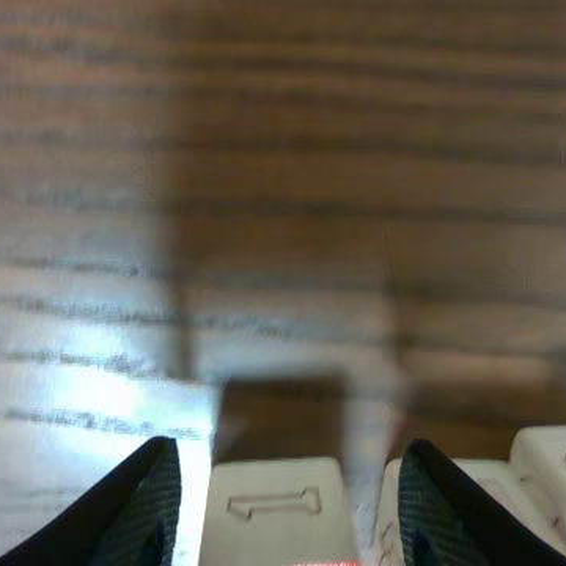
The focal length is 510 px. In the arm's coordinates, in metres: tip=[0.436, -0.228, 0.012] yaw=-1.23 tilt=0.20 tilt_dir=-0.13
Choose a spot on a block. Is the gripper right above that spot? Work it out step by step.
Block: at (275, 511)
Spot straight below the gripper: (272, 412)
Offset right in the picture ~ -0.001 m
Offset up in the picture ~ -0.011 m
Picture right, in the arm's axes = (cos(yaw), sin(yaw)) = (cos(-1.23), sin(-1.23)) = (0.334, -0.942)
Picture up, in the arm's axes = (-sin(yaw), cos(yaw)) = (0.942, 0.334)
Move = offset right * picture right + offset up * picture up = -0.001 * (0.334, -0.942) + (-0.011) * (0.942, 0.334) = (-0.011, -0.003) m
Target = tip + move = (0.436, -0.228) + (-0.011, -0.003) = (0.425, -0.231) m
Distance to move = sqrt((-0.011)**2 + (-0.003)**2) = 0.011 m
Lined up (within 0.02 m)? 0.011 < 0.02, so yes
